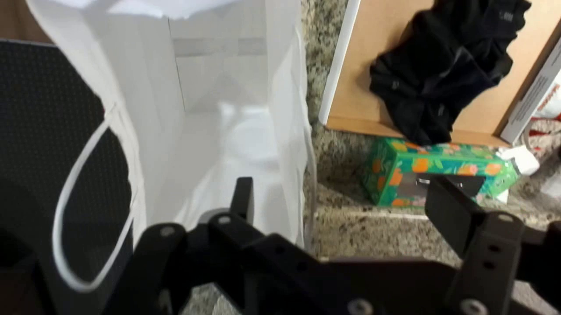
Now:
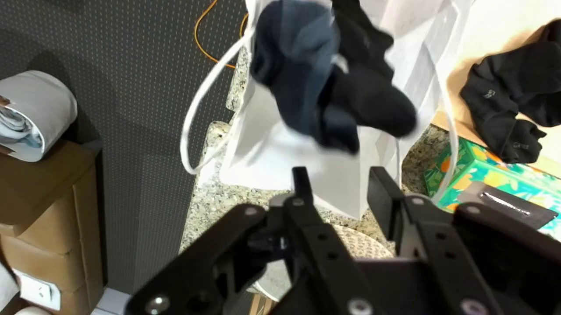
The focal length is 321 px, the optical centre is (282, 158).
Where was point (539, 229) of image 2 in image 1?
[473, 197]
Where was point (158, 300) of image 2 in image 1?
on the gripper
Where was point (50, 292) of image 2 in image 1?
out of view
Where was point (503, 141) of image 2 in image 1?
[415, 128]
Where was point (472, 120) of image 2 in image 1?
[383, 118]
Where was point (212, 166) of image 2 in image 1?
hidden
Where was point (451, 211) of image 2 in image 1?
[398, 206]
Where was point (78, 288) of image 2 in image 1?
out of view
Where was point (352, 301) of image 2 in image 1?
on the gripper
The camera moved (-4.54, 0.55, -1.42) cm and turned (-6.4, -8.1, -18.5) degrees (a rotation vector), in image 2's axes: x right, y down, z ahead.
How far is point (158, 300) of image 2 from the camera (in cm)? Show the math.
Same point in image 1: it moves with the camera, so can't triangulate
Depth ≈ 7.9 cm
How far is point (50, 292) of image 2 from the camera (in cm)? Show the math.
Same point in image 1: out of view, so can't triangulate
Depth ≈ 237.6 cm
